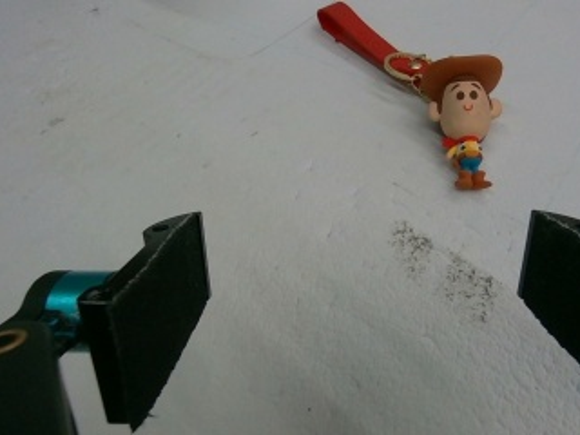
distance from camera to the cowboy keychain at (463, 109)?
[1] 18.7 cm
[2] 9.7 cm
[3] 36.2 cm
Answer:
1
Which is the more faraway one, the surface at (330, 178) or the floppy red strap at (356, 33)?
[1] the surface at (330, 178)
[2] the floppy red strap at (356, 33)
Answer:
2
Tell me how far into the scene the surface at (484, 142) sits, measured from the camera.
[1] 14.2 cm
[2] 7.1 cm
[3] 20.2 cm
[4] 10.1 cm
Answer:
3
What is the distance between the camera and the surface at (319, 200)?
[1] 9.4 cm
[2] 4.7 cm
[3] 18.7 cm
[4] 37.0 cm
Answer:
3
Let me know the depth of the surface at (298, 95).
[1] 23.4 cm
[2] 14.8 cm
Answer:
1
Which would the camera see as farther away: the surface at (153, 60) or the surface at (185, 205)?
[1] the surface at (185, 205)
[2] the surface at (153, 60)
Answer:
2
